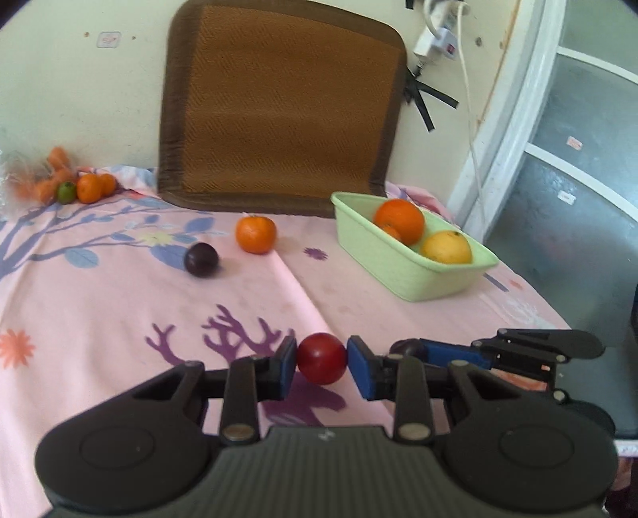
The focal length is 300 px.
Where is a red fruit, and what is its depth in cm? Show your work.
Location: (321, 358)
Edges: (321, 332), (321, 385)
Span in pixels = 385 - 332 = 53 px
Actual span ≈ 2.7 cm
Distance from the camera = focal length * actual span / span in pixels = 300 * 2.7 / 53 = 15.3 cm
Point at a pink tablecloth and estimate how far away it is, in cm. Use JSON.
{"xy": [100, 319], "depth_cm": 15.1}
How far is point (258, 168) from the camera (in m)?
0.428
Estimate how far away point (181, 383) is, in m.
0.080
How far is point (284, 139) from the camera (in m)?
0.414
